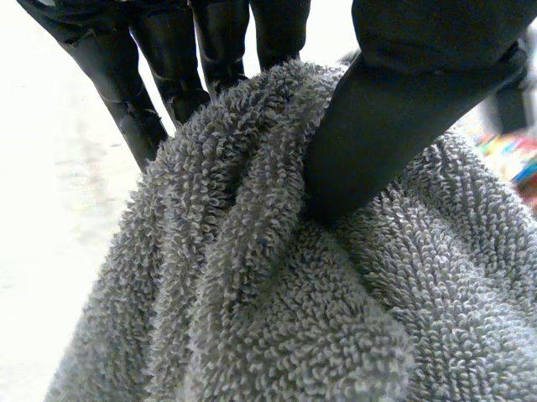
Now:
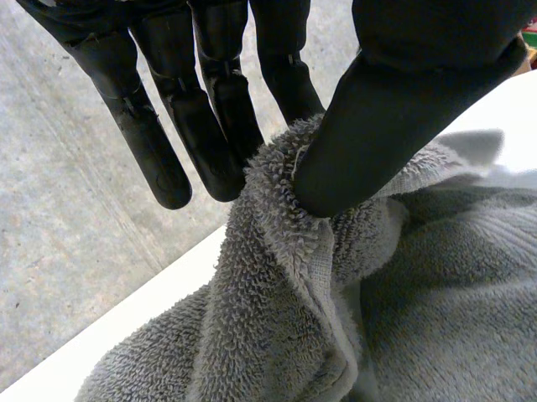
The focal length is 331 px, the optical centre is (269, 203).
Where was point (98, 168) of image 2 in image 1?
[106, 247]
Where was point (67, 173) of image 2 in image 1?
[76, 245]
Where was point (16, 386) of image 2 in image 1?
out of view
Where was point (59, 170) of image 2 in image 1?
[70, 241]
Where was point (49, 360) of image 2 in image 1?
out of view
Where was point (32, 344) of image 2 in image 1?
out of view
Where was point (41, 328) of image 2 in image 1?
out of view
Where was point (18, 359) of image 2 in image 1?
out of view
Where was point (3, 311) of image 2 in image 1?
out of view
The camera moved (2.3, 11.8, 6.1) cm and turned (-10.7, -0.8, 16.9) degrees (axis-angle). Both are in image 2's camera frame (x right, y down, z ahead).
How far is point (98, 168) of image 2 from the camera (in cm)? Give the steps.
Same point in image 1: (106, 247)
Lens distortion: small
Corrected for the turn = (106, 247) rotated by (10.7, 0.8, -16.9) degrees = (125, 229)
Disparity in y = 229 − 168 = 61 px
Pixels from centre = 229 − 203 = 26 px
Depth = (focal length × move down − pixels from centre × move ahead) ÷ disparity = (331 × 11.8 − 26 × 6.1) ÷ 61 = (3905.8 − 158.6) ÷ 61 = 3747.2 ÷ 61 = 61.4 cm
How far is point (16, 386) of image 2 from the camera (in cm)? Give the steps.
Same point in image 1: out of view, so can't triangulate
Estimated depth ≈ 49.7 cm
